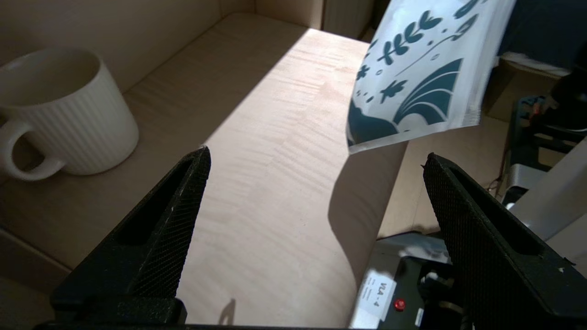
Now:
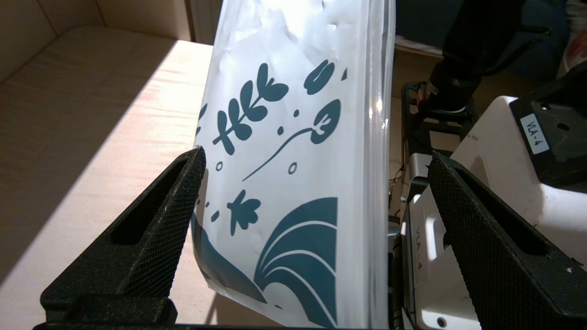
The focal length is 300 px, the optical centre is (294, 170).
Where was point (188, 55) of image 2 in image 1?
[316, 40]
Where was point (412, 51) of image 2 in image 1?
[534, 71]
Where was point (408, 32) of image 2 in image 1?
[534, 49]
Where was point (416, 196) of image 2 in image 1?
[510, 204]
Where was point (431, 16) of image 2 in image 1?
[567, 34]
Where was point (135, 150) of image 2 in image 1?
[269, 104]
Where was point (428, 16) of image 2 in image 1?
[564, 33]
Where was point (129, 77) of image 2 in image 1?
[269, 52]
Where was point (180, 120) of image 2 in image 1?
[305, 88]
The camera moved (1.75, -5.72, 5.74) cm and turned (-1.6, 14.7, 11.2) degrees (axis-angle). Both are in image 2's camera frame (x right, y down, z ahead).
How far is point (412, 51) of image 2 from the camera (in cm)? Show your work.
Match in image 1: (534, 71)
Lens distortion: small
With the camera's turn undone = (534, 71) rotated by (1.6, -14.7, -11.2) degrees = (409, 44)
Parallax in y = 44 - 51 = -7 px, too small to triangulate
Estimated depth: about 131.8 cm
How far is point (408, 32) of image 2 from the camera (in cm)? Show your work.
Match in image 1: (534, 49)
Lens distortion: small
With the camera's turn undone = (534, 49) rotated by (1.6, -14.7, -11.2) degrees = (406, 25)
Parallax in y = 25 - 32 = -7 px, too small to triangulate
Estimated depth: about 128.1 cm
